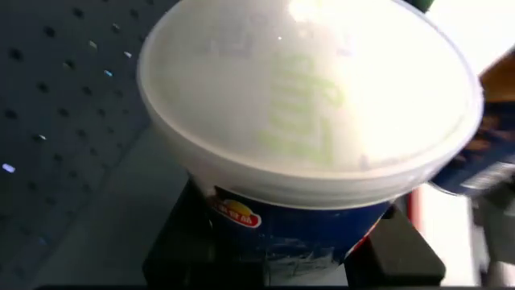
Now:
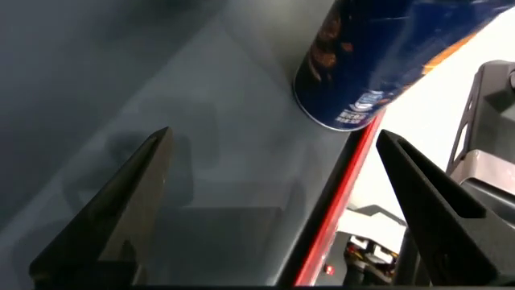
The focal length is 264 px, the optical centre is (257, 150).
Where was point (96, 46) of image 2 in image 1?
out of view
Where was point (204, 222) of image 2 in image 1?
out of view
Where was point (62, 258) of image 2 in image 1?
on the gripper
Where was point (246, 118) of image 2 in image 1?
out of view
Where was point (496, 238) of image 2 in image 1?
on the gripper
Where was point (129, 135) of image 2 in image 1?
out of view
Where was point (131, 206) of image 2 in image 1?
on the gripper
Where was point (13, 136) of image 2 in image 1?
out of view
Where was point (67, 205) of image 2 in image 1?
out of view
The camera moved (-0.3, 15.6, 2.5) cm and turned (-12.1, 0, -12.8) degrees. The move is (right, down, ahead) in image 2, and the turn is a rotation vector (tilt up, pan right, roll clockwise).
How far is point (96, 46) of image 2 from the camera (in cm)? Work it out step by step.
Match in image 1: out of view, so can't triangulate
Depth by eye ≈ 17.8 cm
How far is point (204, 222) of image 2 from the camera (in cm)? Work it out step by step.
Match in image 1: out of view, so can't triangulate
Depth by eye ≈ 14.7 cm
